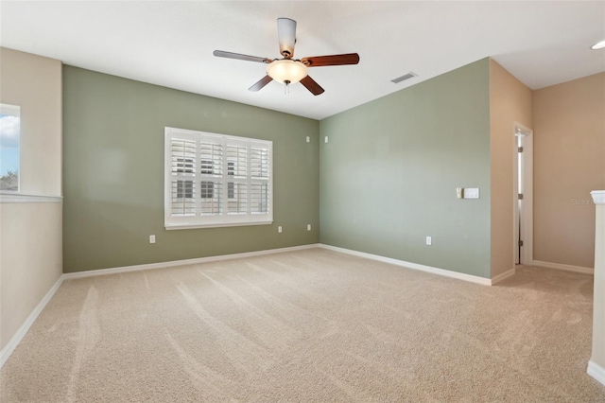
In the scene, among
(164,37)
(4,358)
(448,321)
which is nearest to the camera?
(4,358)

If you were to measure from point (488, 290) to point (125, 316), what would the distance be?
3882 mm

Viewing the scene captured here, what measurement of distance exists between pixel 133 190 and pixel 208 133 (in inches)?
58.5

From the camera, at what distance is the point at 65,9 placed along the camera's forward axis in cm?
246

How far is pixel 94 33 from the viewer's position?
2.81 m

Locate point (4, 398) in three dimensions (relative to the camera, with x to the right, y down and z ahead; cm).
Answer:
(-160, 106, 141)

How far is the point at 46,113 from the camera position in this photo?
330cm

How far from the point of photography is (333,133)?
18.6 feet

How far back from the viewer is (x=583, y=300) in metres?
2.78

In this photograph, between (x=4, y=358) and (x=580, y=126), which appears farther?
(x=580, y=126)

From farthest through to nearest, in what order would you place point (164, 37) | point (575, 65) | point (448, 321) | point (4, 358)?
point (575, 65)
point (164, 37)
point (448, 321)
point (4, 358)

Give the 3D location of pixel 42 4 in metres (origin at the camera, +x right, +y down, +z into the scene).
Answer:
(-2.36, -1.79, 2.38)

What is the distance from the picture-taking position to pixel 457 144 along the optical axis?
3635 mm

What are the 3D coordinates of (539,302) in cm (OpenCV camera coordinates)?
(247, 105, 275)

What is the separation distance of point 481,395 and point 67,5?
4341 millimetres

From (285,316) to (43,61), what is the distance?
4.28 metres

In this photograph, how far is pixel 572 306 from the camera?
2645mm

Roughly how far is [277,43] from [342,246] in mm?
3834

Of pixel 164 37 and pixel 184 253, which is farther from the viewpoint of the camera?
pixel 184 253

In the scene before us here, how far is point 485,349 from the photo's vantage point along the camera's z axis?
1875 millimetres

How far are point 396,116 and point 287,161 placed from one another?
89.9 inches

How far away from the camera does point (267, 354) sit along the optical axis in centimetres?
183
